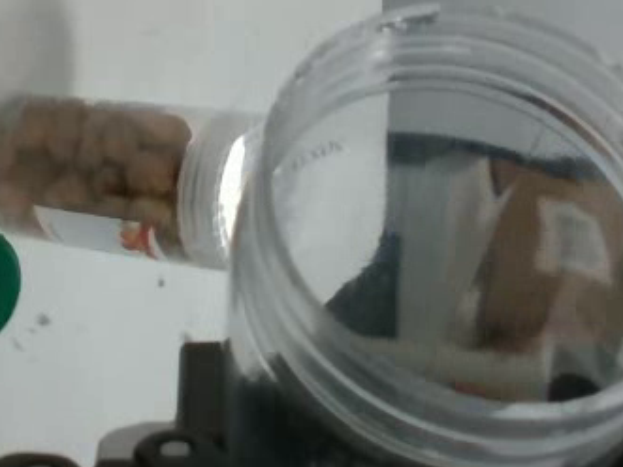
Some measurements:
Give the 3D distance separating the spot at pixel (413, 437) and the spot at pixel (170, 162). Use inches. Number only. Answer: 11.6
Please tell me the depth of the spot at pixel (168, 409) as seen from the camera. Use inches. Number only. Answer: 24.9
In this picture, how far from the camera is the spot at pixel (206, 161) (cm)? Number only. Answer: 42.4
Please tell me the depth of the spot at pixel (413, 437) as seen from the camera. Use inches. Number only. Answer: 5.9
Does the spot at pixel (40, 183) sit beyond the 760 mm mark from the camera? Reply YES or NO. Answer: NO
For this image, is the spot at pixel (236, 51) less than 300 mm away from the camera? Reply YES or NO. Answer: NO
